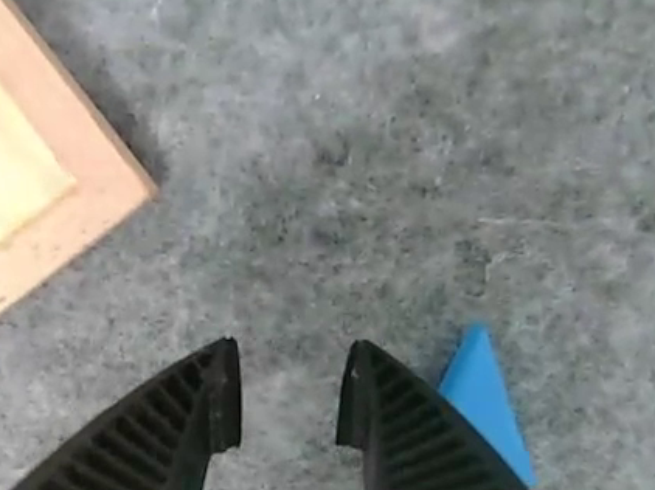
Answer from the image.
| which nearer point (110, 214) vs point (523, 383) | point (110, 214) |
| true distance point (110, 214) to point (405, 131) (millimetres) | 60 |
| point (613, 405) distance to camera (millimetres) | 156 |
